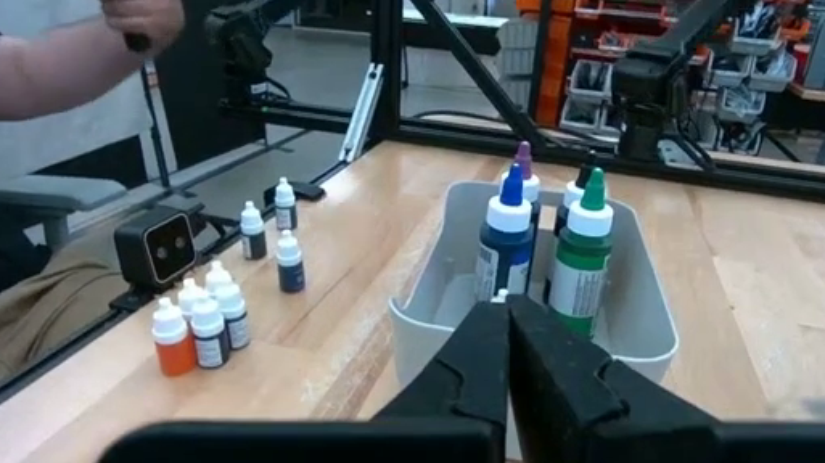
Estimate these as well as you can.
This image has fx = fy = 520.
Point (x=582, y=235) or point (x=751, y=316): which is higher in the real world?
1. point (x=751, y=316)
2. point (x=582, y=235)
2.
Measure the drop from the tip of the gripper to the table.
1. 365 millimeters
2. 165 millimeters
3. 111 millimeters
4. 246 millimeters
2.
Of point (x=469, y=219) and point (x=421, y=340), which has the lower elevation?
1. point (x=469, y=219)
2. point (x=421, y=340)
1.
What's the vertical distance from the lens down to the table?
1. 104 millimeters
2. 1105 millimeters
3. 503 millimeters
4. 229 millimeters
4.
